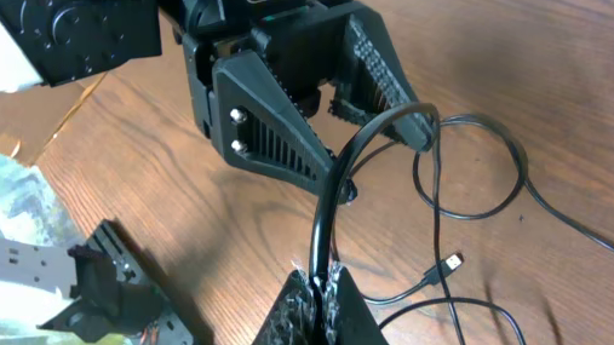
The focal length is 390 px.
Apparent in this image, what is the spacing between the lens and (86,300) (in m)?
0.413

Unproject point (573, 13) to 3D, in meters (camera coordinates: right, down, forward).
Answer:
(0.324, -0.193, 0.464)

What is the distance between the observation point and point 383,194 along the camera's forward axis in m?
0.479

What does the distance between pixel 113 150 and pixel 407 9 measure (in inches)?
23.39

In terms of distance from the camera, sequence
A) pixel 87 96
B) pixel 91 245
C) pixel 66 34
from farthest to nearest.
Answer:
pixel 87 96
pixel 91 245
pixel 66 34

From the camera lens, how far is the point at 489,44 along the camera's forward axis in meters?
0.498

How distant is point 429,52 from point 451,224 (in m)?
0.245

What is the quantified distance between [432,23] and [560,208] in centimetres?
30.7

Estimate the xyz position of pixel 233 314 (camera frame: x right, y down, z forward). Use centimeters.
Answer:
(-9.4, 18.0, 50.4)

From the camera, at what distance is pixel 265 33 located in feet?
0.612

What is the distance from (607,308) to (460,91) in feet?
0.903

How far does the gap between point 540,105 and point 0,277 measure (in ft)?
1.844

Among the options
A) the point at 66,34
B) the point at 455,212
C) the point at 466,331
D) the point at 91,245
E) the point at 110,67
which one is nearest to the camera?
the point at 66,34

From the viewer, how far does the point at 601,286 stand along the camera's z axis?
0.349 metres

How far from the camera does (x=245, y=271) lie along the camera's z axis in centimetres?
52.2

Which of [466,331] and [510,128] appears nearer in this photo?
[466,331]

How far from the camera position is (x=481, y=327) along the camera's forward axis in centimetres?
37.8

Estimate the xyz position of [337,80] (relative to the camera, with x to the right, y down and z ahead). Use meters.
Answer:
(0.018, -0.055, 0.235)

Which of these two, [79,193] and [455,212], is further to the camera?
[79,193]

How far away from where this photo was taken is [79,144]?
82.7cm

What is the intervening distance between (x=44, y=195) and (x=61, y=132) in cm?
17.2

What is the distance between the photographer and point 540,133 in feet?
1.396

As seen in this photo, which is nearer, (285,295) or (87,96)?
(285,295)
